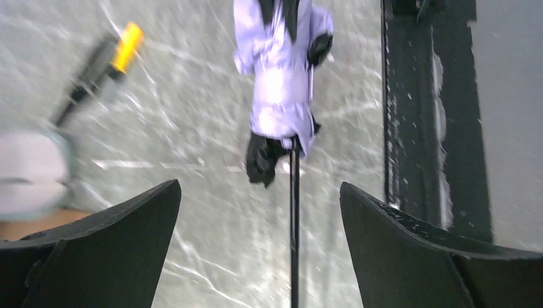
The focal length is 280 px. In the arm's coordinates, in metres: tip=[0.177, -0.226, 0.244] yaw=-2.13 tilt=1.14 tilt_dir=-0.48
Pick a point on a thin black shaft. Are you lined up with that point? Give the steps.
Thin black shaft: pixel (294, 153)
Where the gripper would land if lowered vertically: (294, 210)
Offset right in the picture ≈ 0.010 m
Offset up in the picture ≈ 0.045 m
Picture right, in the arm's axes = (cos(yaw), sin(yaw)) = (cos(-2.13), sin(-2.13)) = (-0.531, -0.848)
Picture up, in the arm's axes = (-sin(yaw), cos(yaw)) = (0.848, -0.531)
Move = offset right × picture right + offset up × picture up = 0.010 × (-0.531, -0.848) + 0.045 × (0.848, -0.531) = (0.033, -0.032) m
Target = tip + move = (0.177, -0.226) + (0.033, -0.032) = (0.210, -0.258) m
Distance to move = √(0.033² + (-0.032)²) = 0.046 m
Lined up (within 0.02 m)? 0.046 ≥ 0.02, so no
